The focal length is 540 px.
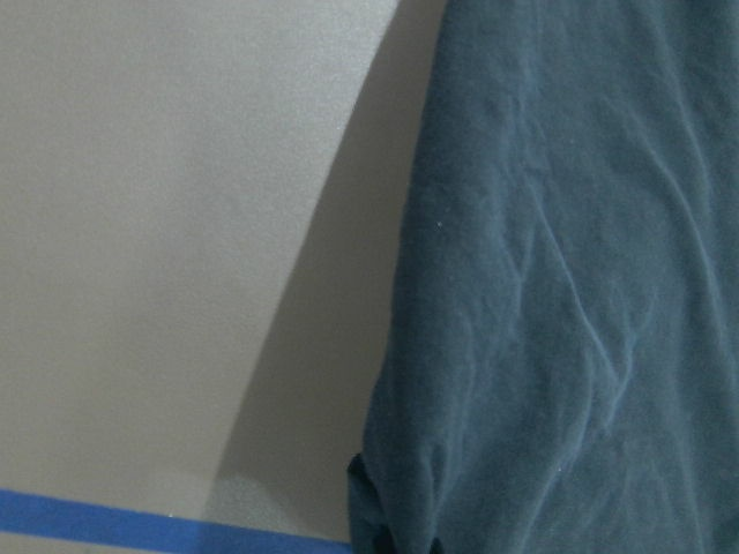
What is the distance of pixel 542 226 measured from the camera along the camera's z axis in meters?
0.194

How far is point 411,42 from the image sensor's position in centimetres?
17.8

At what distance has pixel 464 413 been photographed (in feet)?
0.567

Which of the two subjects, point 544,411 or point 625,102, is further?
point 625,102

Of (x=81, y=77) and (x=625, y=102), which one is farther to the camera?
(x=625, y=102)

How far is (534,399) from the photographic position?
189 millimetres

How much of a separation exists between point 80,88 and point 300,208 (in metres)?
0.064

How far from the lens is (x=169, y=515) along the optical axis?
15.0 centimetres

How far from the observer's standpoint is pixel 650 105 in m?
0.223

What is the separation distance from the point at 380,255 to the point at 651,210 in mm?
124

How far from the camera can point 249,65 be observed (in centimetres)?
15.2

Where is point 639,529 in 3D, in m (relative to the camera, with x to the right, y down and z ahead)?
(0.120, 0.111, 0.239)

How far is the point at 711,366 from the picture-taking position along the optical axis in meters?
0.246

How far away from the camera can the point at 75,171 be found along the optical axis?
133 mm

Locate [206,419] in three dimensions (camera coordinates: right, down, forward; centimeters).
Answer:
(-4.7, 4.0, 15.3)

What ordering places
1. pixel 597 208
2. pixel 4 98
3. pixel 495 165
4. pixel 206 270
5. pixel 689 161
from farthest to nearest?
1. pixel 689 161
2. pixel 597 208
3. pixel 495 165
4. pixel 206 270
5. pixel 4 98

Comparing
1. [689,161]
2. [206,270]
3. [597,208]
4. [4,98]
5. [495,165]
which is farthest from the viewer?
[689,161]

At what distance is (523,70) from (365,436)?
5.28 inches

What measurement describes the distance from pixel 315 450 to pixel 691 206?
0.622ft

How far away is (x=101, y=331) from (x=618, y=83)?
208 millimetres

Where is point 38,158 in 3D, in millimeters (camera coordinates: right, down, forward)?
(-79, -29, 128)

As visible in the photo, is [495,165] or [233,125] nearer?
[233,125]

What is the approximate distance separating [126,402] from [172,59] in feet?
0.301
